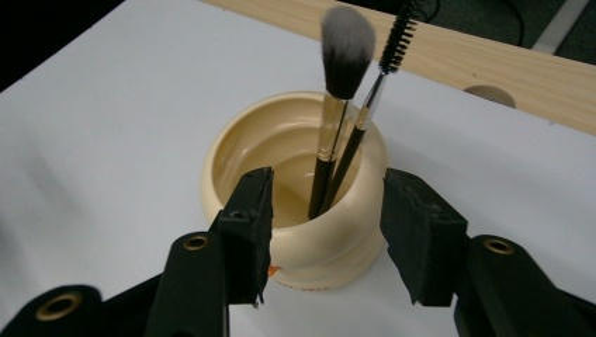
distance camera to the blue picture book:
Not visible
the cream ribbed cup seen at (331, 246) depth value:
5.4 inches
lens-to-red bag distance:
Not found
